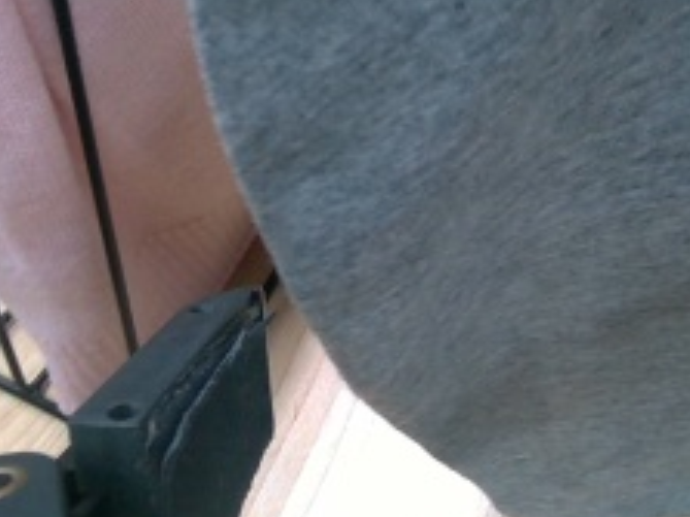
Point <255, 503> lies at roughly 9 inches from the camera.
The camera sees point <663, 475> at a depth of 7 inches.
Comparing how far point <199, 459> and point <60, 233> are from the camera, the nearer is point <199, 459>.
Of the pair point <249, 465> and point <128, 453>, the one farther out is point <249, 465>.
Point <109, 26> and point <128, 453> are 5 inches apart.
